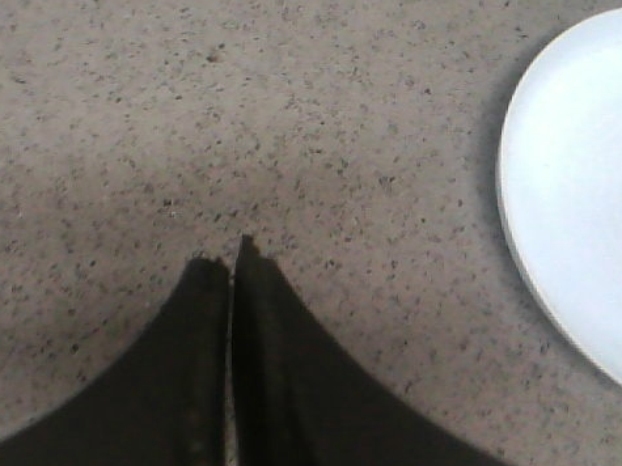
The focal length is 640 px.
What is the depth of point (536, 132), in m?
0.28
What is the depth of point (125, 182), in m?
0.26
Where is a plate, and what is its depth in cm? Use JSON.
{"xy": [578, 140], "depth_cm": 28.7}
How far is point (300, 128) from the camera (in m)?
0.28
